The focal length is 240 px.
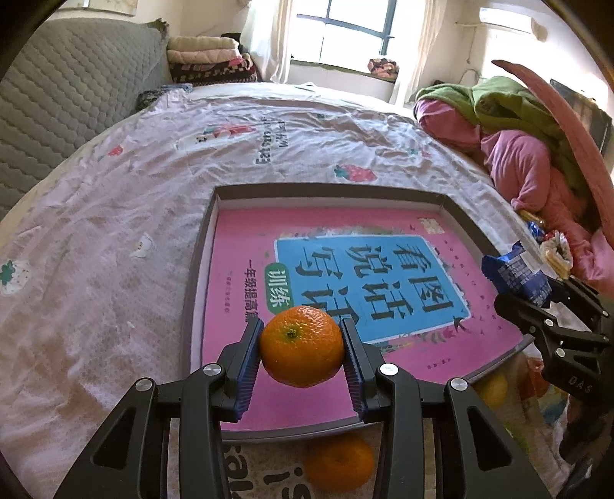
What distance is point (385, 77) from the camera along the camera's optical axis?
204.5cm

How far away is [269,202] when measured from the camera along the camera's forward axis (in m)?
0.249

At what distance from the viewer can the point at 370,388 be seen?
70mm

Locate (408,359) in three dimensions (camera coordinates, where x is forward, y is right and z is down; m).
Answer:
(0.149, 0.076, 0.070)

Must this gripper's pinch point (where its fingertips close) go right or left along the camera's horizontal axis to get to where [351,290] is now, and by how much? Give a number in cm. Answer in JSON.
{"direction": "right", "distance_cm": 3.9}

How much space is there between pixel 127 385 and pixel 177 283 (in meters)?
0.093

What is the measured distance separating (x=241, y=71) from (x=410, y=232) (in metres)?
1.731

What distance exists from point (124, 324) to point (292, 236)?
17.0 cm

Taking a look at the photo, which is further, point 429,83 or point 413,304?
point 429,83

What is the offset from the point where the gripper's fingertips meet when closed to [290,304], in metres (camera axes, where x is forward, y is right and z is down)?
(0.045, -0.010, -0.004)

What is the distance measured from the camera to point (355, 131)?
50.1 cm

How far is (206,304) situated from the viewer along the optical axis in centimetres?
16.5

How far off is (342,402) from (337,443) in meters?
0.033

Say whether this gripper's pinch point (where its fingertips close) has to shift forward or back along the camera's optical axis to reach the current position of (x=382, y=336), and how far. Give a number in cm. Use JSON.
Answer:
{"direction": "forward", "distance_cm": 3.1}

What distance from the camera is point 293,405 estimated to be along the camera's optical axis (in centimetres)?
12.4

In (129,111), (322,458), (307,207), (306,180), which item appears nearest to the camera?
(322,458)

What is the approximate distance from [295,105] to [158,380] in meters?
0.745

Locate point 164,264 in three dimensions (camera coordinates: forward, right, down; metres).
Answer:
(0.181, -0.121, 0.001)

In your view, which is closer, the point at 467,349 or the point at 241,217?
the point at 467,349

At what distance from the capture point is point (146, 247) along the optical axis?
186 mm

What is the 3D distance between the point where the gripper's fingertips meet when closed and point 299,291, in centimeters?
5.6

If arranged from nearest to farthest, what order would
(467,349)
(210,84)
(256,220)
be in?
(467,349)
(256,220)
(210,84)

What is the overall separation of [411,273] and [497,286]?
0.291ft

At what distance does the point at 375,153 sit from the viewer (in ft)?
1.403

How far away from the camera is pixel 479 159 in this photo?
60.6 cm

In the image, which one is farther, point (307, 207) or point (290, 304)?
point (307, 207)

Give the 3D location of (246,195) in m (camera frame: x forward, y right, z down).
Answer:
(0.241, -0.061, -0.073)
